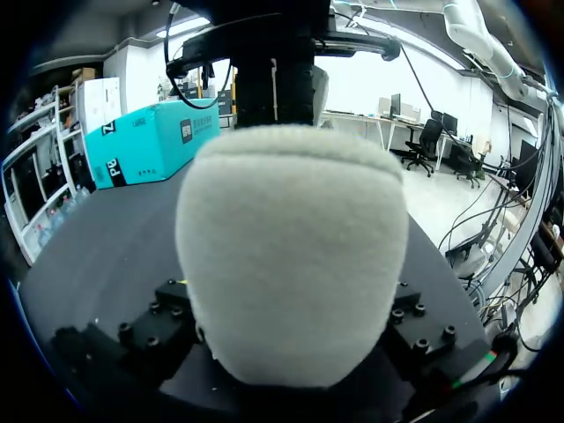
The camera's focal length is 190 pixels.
camera depth of the spot at (377, 87): 2.5m
est. distance the spot at (191, 73) to the spot at (251, 92): 3.5m
farther item, the spot at (251, 92) vs the spot at (334, 82): the spot at (334, 82)
how much farther the spot at (191, 73) is than the spot at (328, 317): 2.2m
the spot at (146, 97) observed depth: 2.3m
dist the spot at (146, 97) to the spot at (377, 87): 4.2m
measured depth of the spot at (248, 94): 0.1m
dist the spot at (248, 94) to the spot at (328, 317): 0.1m
